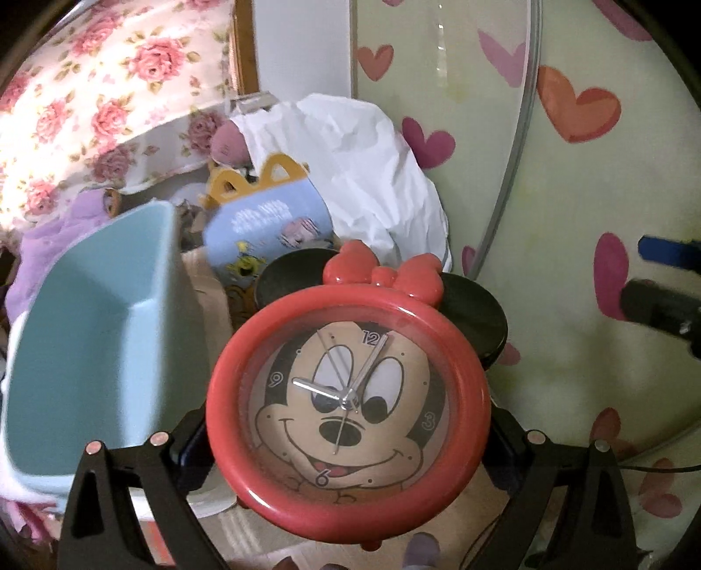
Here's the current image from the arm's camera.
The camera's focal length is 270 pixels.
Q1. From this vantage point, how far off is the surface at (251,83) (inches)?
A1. ~27.9 in.

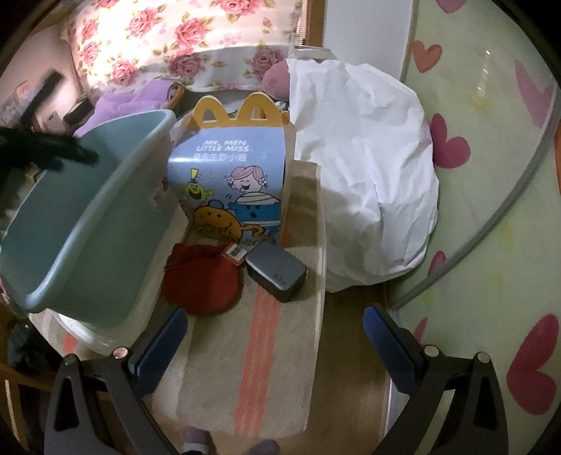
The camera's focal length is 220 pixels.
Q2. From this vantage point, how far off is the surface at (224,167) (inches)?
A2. ~7.9 in.

